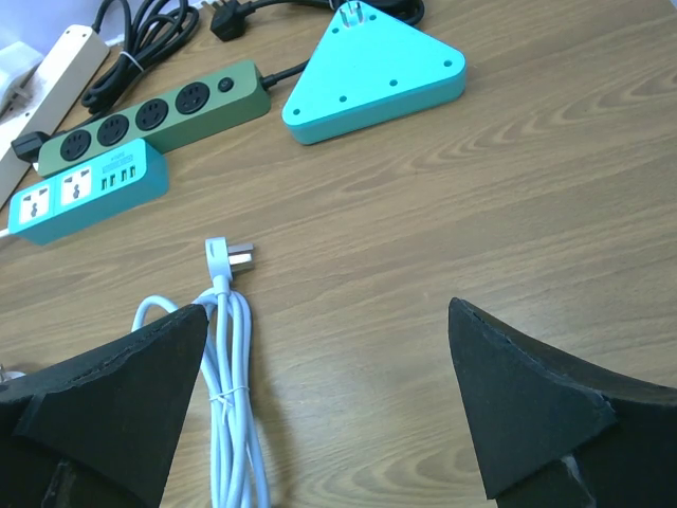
[request] Estimate depth: the spot at pixel (x=261, y=210). Round it.
[reply] 14 inches.
[request] Which is further into the scene, the spot at pixel (x=610, y=206) or the spot at pixel (x=162, y=445)?
[reply] The spot at pixel (x=610, y=206).
[request] Camera-to-spot at pixel (x=211, y=389) range? Round it.
[reply] 11 inches.
[request] Need depth of the spot at pixel (x=553, y=40) from the camera. Round it.
[reply] 13 inches.
[request] If you stretched a string from the spot at pixel (x=553, y=40) straight to the spot at pixel (x=610, y=206), how long would it be? Round it.
[reply] 6 inches.
